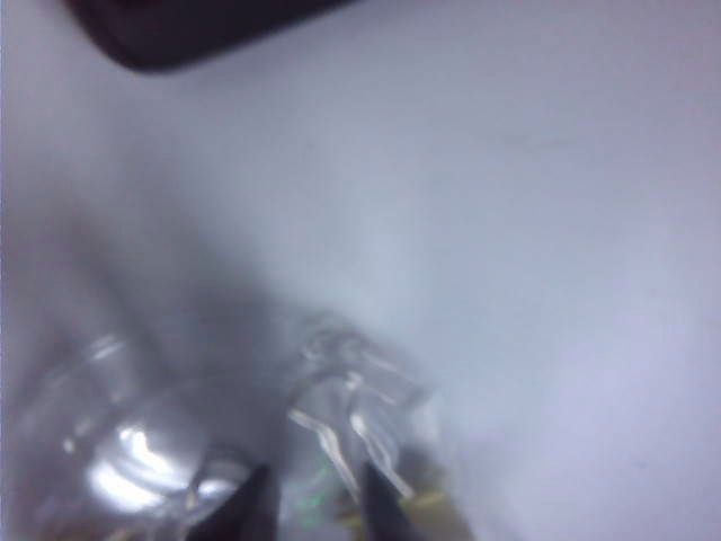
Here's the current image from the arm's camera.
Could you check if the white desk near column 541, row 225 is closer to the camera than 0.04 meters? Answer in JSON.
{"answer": false}
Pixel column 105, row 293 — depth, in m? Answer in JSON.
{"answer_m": 0.091}
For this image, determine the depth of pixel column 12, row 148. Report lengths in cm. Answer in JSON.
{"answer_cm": 8.2}
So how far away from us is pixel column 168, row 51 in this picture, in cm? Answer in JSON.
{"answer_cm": 6.9}
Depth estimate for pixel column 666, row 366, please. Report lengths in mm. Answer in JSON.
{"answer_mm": 116}
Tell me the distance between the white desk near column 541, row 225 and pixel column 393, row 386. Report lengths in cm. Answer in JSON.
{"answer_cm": 4.3}
